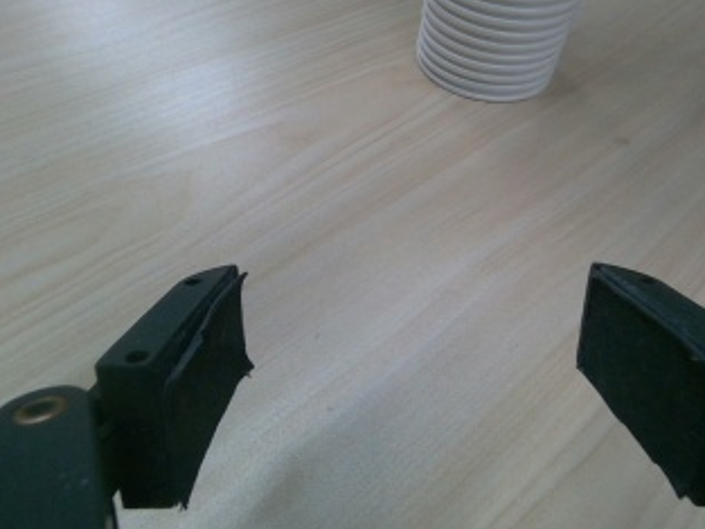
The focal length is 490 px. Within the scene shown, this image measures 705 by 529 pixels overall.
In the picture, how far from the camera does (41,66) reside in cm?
24.3

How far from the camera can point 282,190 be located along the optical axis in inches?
7.86

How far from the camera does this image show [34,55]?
0.249 m

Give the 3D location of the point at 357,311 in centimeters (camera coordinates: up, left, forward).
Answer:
(-1.6, -0.2, 16.8)

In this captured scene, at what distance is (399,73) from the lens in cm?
25.3

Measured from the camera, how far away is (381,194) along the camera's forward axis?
20.1 cm

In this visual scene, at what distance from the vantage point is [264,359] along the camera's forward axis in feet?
0.514

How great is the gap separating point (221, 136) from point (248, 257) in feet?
0.228

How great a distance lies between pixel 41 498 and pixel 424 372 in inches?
4.69

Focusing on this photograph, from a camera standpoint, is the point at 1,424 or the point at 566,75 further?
the point at 566,75

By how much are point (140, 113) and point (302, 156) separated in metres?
0.080

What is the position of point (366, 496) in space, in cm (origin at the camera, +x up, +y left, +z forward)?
(-6.4, -0.4, 13.4)

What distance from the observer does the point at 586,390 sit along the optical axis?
15.4 centimetres

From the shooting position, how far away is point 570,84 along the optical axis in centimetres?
25.5

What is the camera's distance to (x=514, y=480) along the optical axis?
13.7 centimetres

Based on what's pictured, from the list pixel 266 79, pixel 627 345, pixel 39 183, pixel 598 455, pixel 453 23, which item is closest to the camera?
pixel 627 345

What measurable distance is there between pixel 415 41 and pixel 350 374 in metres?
0.202

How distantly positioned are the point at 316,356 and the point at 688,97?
24.4 cm

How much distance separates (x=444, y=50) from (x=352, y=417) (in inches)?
6.96

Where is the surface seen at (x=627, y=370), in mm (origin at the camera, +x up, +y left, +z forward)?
(-19, -48, 84)

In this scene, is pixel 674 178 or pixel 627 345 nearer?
pixel 627 345

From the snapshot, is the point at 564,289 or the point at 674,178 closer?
the point at 564,289

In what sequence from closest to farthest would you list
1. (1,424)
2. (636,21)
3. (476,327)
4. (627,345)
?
(1,424) < (627,345) < (476,327) < (636,21)
